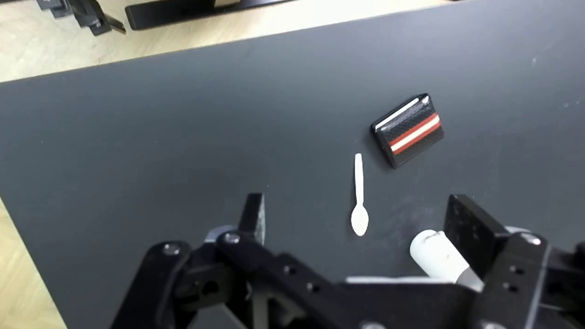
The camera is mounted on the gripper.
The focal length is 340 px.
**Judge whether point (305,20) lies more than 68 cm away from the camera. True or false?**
true

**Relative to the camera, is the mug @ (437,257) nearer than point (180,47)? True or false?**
true

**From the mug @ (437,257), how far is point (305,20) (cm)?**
116 cm

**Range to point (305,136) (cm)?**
55 cm

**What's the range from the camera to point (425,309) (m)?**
0.09 m

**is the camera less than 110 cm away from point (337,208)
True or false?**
true

